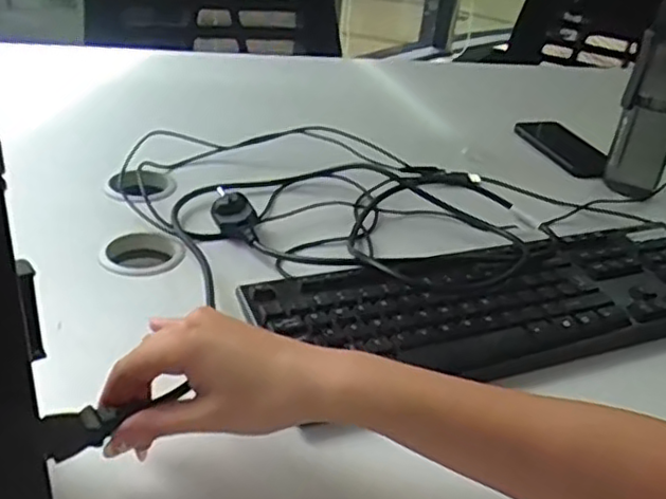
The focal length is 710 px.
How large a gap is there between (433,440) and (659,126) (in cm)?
57.5

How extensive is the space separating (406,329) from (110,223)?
294 mm

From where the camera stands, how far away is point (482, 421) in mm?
362

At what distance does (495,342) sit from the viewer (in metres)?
0.513

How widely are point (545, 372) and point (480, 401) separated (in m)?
0.163

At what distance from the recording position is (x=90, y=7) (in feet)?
3.945

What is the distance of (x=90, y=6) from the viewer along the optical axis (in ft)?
3.944

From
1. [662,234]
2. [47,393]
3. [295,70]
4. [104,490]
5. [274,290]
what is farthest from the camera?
[295,70]

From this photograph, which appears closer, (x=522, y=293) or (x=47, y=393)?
(x=47, y=393)

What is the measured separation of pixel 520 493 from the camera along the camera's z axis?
374 millimetres

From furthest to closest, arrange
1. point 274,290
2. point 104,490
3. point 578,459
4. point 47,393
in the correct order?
point 274,290, point 47,393, point 104,490, point 578,459

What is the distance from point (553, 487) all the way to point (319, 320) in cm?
20.4

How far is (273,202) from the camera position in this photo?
0.720 meters

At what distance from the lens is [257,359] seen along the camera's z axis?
1.184 ft

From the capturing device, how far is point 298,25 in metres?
1.279

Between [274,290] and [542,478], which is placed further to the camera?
[274,290]

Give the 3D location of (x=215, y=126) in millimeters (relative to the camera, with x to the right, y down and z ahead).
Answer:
(-174, -183, 1059)

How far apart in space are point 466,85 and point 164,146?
704mm

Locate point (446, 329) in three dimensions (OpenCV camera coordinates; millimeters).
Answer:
(83, 58, 512)

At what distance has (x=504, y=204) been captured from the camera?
68.3cm

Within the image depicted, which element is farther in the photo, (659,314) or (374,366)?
(659,314)

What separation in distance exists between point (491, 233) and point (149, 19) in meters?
0.853

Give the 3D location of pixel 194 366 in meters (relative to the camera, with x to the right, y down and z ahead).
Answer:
(-0.070, 0.059, 0.361)
